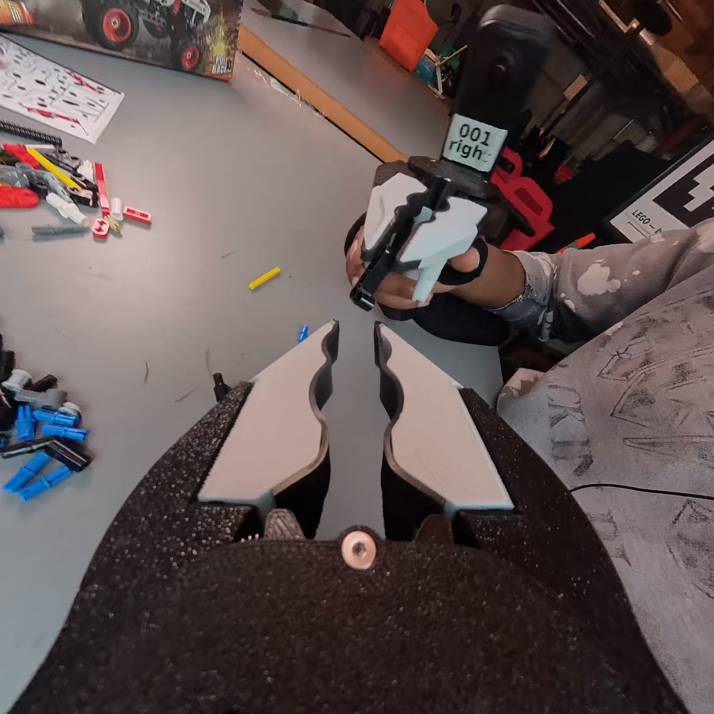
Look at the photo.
Find the distance between the surface at [411, 86] and the surface at [614, 37]. I need it in centimeters. Digits only.
540.0
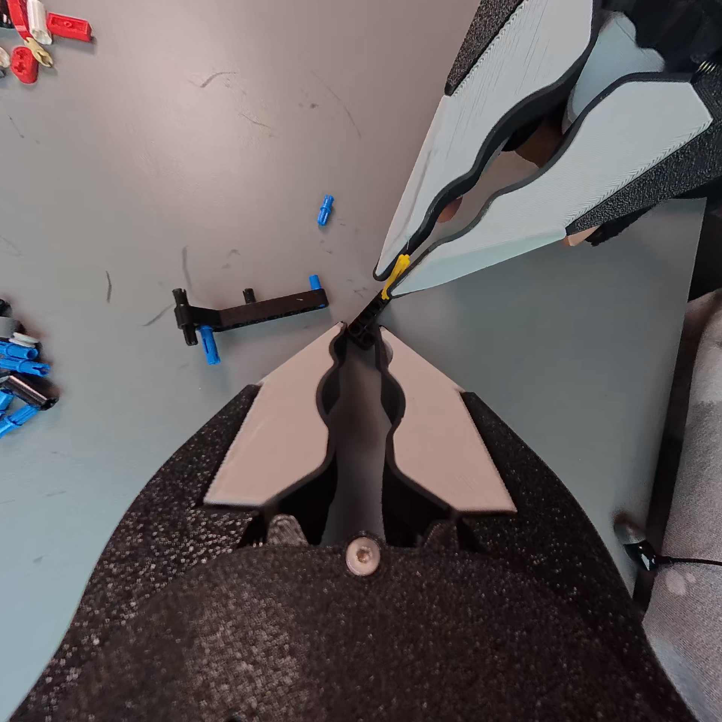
Find the distance between the surface at [29, 331] and the surface at [244, 160]. I need it in centimeters. Digits only.
12.5
